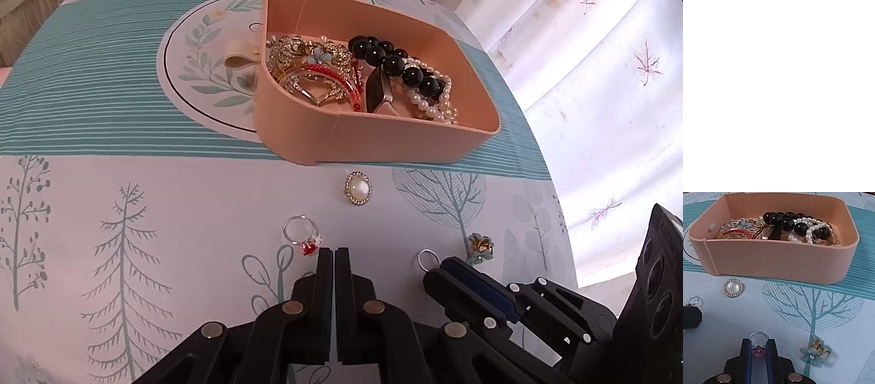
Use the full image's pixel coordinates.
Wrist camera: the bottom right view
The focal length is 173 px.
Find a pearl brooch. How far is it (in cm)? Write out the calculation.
Position in the image: (733, 288)
Opposite edges: (723, 288), (743, 288)
Apparent span = 743 − 723 = 20 px
True span ≈ 2.2 cm
Distance = focal length × true span / apparent span = 173 × 2.2 / 20 = 19.0 cm
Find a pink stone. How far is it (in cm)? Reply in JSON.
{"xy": [759, 350], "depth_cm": 13.4}
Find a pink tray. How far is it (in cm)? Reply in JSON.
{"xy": [777, 260], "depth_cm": 16.3}
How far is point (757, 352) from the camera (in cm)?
13.6
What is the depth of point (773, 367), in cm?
8.6
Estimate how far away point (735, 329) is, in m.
0.160
